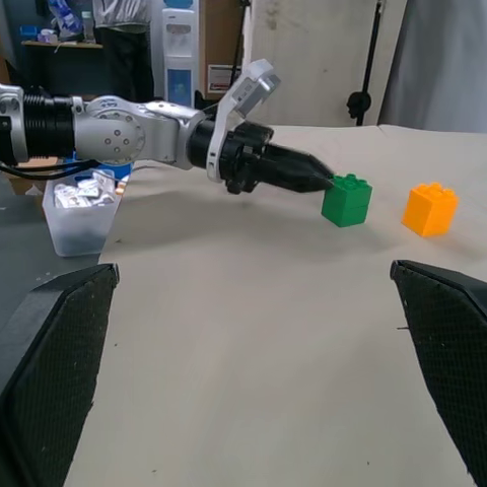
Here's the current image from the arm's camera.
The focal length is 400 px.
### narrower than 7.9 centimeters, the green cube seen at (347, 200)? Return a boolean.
true

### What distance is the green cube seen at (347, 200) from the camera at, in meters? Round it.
around 0.37 meters

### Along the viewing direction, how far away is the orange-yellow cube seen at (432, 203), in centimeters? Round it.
around 36 centimeters

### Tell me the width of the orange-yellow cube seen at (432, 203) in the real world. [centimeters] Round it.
around 4 centimeters

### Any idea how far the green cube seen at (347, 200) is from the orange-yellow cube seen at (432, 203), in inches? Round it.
around 3 inches

